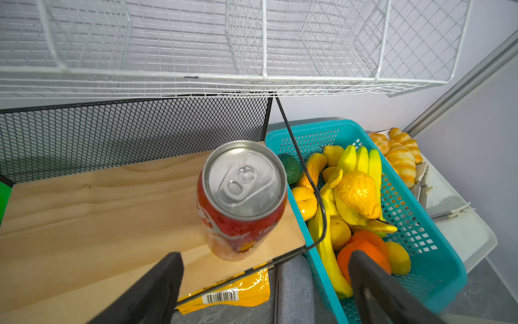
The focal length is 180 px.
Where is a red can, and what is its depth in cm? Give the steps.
Location: (241, 197)
Opposite edges: (196, 199), (286, 201)
Size in pixels = sqrt((286 - 196)^2 + (201 - 199)^2) = 90 px
True size: about 5.6 cm
Distance from the camera = focal length * true size / size in pixels = 180 * 5.6 / 90 = 11.2 cm
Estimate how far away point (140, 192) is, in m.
0.210
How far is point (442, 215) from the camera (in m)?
0.451
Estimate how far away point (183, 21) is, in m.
0.231
